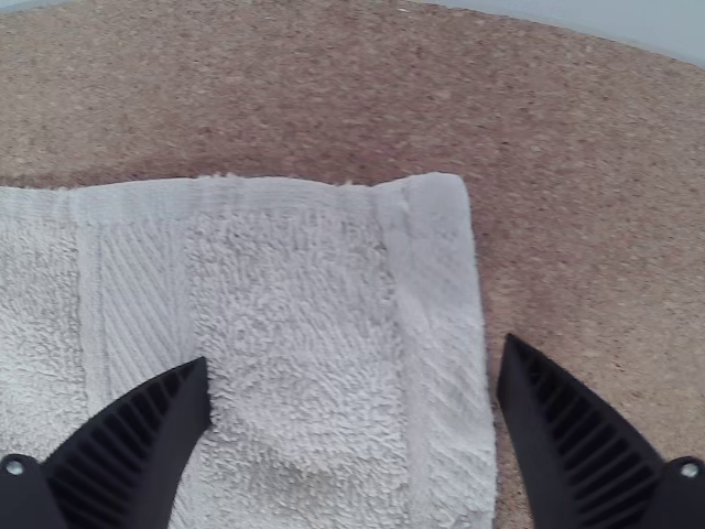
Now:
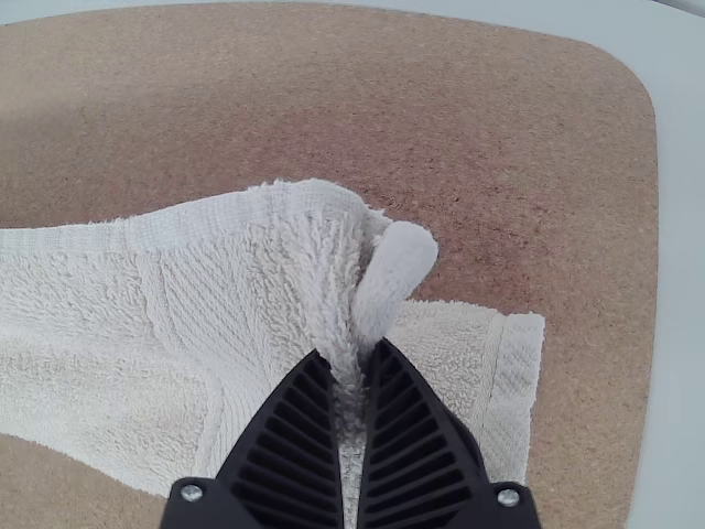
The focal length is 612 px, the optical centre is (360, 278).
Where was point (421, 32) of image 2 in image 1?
[440, 58]
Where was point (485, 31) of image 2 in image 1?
[572, 53]
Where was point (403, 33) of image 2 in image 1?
[401, 63]
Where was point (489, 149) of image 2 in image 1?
[596, 365]
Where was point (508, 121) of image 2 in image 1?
[629, 293]
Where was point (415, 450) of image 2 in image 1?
on the gripper
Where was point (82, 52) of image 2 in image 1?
out of view
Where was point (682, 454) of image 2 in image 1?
out of view
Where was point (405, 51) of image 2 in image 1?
[412, 115]
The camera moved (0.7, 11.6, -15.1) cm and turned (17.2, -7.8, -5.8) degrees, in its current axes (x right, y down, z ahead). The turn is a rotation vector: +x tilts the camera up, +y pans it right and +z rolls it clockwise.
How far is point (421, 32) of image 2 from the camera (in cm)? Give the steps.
In image 1: (440, 58)
Lens distortion: too large to triangulate
Depth by eye ≈ 28.1 cm
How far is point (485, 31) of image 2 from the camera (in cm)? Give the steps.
In image 1: (572, 53)
Lens distortion: too large to triangulate
Depth by eye ≈ 27.8 cm
